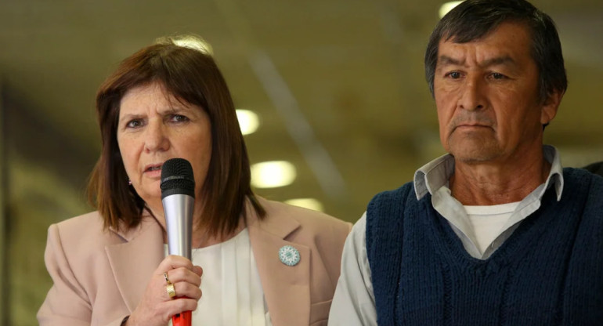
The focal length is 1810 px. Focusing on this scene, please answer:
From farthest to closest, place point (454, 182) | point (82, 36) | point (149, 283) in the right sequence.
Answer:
point (82, 36) → point (454, 182) → point (149, 283)

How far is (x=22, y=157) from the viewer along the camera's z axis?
11.5m

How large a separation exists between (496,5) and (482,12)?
0.05m

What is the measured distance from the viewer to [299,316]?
509 centimetres

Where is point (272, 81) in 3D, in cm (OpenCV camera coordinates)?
(-19, -53, 1175)

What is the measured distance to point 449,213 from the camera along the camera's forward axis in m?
4.76

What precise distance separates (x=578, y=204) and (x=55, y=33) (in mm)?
6773

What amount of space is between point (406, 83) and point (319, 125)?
32.6 inches

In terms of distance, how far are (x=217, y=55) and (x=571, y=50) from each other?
221cm

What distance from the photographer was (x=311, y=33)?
10948mm

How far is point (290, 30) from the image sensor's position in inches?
435

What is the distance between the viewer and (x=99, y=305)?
5.03 metres

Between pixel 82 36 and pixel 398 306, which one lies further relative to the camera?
pixel 82 36

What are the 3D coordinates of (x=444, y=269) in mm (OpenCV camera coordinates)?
(364, 272, 4597)

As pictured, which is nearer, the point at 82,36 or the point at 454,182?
the point at 454,182

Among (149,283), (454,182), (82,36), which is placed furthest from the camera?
(82,36)

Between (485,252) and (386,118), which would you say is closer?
(485,252)

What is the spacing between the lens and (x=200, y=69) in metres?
5.40

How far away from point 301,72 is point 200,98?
20.8ft

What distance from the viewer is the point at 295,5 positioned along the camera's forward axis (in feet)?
34.8

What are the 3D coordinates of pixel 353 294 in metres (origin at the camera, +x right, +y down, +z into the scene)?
(0.14, 0.35, 4.84)

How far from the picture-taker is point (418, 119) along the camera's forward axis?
12.1 meters

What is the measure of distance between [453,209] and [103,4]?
20.1 ft
